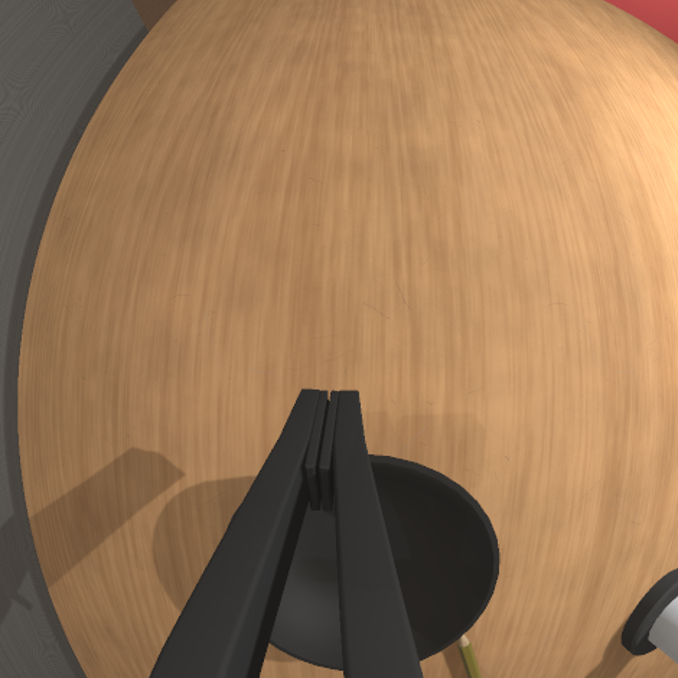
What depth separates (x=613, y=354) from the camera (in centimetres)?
16.0

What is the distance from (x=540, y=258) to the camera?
0.172 meters

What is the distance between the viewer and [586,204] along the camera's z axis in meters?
0.175

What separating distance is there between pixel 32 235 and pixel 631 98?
822mm

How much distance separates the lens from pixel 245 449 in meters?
0.170

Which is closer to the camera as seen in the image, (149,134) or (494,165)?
(494,165)

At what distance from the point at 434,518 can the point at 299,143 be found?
0.796ft

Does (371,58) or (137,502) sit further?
(371,58)

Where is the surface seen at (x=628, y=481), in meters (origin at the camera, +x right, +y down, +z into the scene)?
(0.193, 0.099, 0.146)

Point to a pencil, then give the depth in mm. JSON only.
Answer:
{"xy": [473, 675], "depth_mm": 127}

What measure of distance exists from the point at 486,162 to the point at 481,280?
0.089 meters

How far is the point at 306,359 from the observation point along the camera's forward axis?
0.573 feet

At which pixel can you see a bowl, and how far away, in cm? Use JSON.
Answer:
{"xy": [426, 556], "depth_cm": 14.9}

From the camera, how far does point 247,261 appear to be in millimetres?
185

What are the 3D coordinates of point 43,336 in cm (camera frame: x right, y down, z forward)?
(-24.2, 0.0, 19.4)

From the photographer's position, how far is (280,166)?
19.4cm

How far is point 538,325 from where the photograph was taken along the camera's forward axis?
16.7 cm

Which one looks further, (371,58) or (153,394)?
(371,58)

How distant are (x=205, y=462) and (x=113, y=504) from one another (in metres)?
0.091
